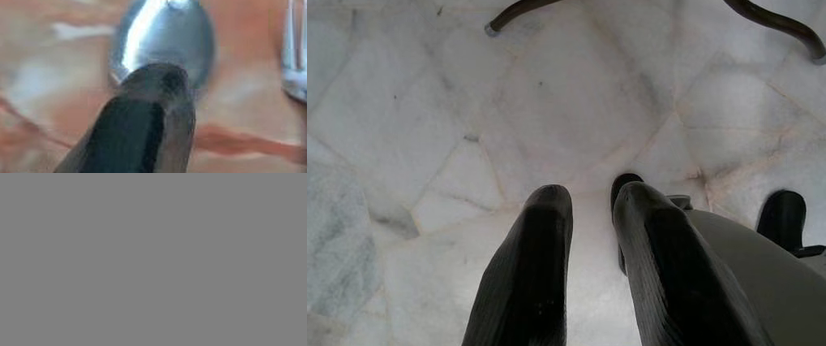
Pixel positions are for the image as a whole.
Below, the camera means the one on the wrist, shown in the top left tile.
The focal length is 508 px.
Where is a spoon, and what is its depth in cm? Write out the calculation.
Location: (163, 33)
Opposite edges: (114, 32), (214, 42)
Size in the image = √((214 - 114)² + (42 - 32)²) = 100 px
Physical size ≈ 3.8 cm
Depth = focal length × physical size / size in the image = 508 × 3.8 / 100 = 19.3 cm
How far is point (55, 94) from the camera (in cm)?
19.2
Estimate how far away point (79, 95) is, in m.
0.192
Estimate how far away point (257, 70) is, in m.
0.199
